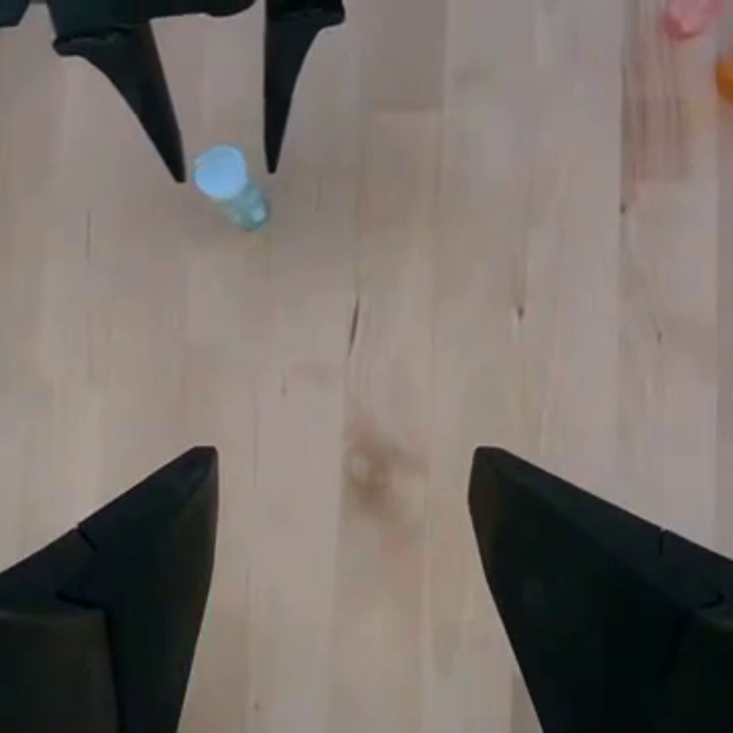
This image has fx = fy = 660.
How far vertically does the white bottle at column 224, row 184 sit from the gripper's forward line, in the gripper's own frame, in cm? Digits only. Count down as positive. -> -3.2
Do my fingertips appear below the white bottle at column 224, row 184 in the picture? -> yes
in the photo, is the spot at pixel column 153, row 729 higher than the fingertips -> no
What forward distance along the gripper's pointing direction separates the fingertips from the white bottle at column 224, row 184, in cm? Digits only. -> 23.8
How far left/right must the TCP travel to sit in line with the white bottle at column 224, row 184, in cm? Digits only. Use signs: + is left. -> 4.0
